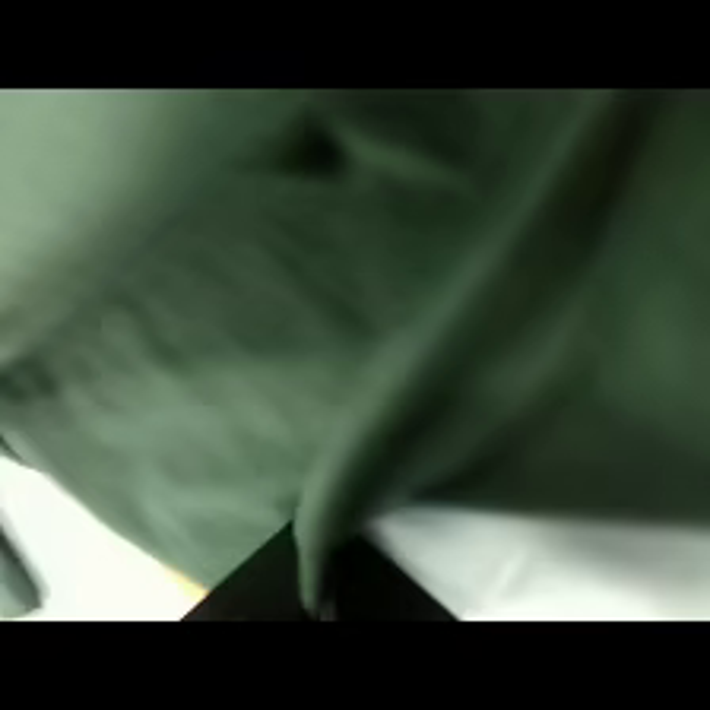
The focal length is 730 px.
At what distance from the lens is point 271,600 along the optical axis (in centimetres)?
13.7
